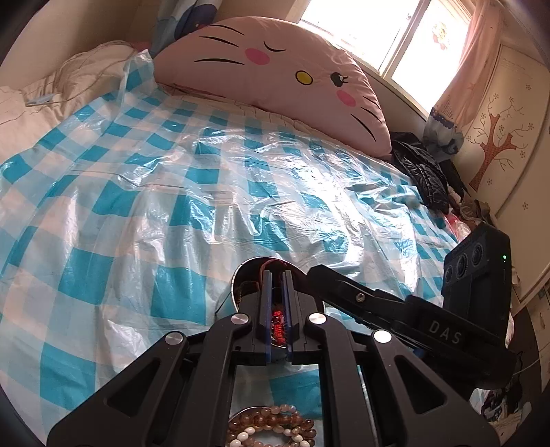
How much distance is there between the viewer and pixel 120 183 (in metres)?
0.24

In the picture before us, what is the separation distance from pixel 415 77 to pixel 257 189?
57.90 inches

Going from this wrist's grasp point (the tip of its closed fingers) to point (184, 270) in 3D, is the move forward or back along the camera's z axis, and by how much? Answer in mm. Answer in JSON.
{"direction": "forward", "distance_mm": 69}

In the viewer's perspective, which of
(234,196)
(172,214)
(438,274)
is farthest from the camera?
(438,274)

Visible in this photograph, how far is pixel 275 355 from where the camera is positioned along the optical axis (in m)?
0.16

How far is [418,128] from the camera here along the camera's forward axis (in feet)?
3.47

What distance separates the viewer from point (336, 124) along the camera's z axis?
765mm

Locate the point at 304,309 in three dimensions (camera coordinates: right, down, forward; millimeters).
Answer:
(14, 38, 88)

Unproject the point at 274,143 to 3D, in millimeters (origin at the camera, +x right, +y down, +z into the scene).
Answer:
(5, -233, 583)

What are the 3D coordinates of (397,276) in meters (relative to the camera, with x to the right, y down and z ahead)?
(0.206, 0.087, 0.301)

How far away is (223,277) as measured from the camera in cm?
22.0

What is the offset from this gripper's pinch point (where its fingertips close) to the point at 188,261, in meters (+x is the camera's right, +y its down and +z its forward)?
(-0.089, 0.004, 0.079)

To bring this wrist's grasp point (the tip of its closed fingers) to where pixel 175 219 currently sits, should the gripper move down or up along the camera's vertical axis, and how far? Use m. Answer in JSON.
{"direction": "up", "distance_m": 0.040}

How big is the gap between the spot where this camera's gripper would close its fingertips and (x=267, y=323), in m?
0.05

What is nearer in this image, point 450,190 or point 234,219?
point 234,219

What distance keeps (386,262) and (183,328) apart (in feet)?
1.01

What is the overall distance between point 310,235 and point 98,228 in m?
0.29

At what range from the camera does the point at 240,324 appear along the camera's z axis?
7.4 cm

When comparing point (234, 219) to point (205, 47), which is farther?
point (205, 47)

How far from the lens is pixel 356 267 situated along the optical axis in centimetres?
29.2

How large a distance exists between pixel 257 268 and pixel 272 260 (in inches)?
0.67

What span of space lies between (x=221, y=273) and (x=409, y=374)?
203 mm

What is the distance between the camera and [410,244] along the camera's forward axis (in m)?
0.40

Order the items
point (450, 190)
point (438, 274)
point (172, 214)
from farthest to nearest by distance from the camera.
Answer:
point (450, 190) → point (438, 274) → point (172, 214)

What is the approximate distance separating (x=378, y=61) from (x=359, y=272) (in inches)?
56.14

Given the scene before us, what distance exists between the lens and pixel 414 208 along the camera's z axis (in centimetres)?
69.9

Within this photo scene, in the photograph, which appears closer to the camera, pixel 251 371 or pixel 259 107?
pixel 251 371
